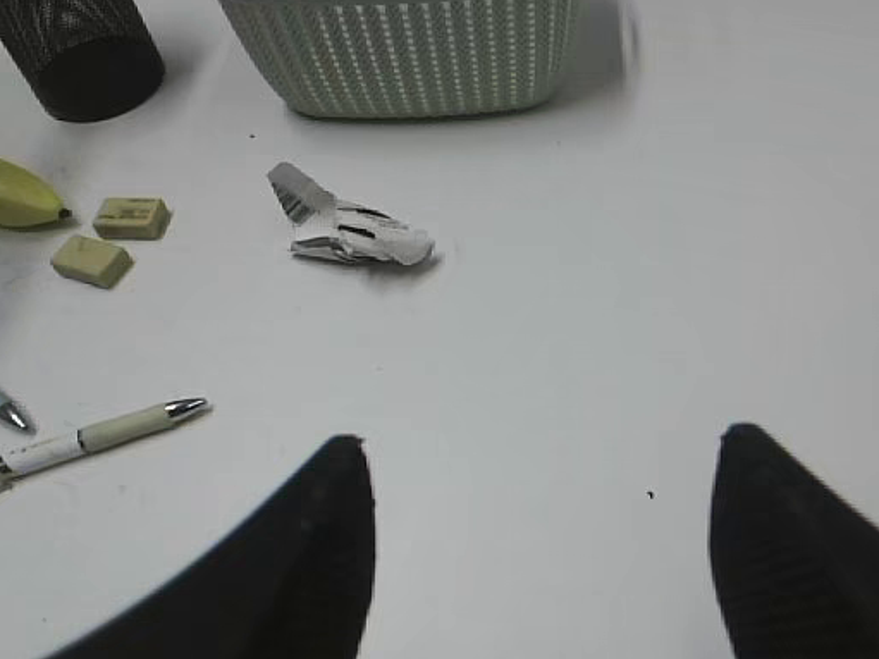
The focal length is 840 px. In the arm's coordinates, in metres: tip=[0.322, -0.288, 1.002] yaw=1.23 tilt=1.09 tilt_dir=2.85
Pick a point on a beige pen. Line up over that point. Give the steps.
Beige pen: pixel (98, 437)
Where the gripper would land: below the picture
Error right in the picture ~ -0.216 m
Error up in the picture ~ 0.140 m
Picture right, in the arm's axes = (cos(yaw), sin(yaw)) = (cos(1.23), sin(1.23)) = (0.334, 0.942)
Picture up, in the arm's axes = (-sin(yaw), cos(yaw)) = (-0.942, 0.334)
Move = error right * picture right + error up * picture up = -0.216 * (0.334, 0.942) + 0.140 * (-0.942, 0.334) = (-0.204, -0.157) m
Goal = tip + move = (0.322, -0.288) + (-0.204, -0.157) = (0.118, -0.445) m
Length of the move = sqrt((-0.204)**2 + (-0.157)**2) = 0.257 m
Already lined up (within 0.02 m)? 0.257 >= 0.02, so no
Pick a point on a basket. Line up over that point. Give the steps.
Basket: pixel (360, 24)
Where the gripper would land: below the picture
Error right in the picture ~ -0.106 m
Error up in the picture ~ 0.342 m
Picture right, in the arm's axes = (cos(yaw), sin(yaw)) = (cos(1.23), sin(1.23)) = (0.334, 0.942)
Picture up, in the arm's axes = (-sin(yaw), cos(yaw)) = (-0.942, 0.334)
Move = error right * picture right + error up * picture up = -0.106 * (0.334, 0.942) + 0.342 * (-0.942, 0.334) = (-0.358, 0.014) m
Goal = tip + move = (0.322, -0.288) + (-0.358, 0.014) = (-0.036, -0.274) m
Length of the move = sqrt((-0.358)**2 + 0.014**2) = 0.358 m
Already lined up (within 0.02 m)? 0.358 >= 0.02, so no
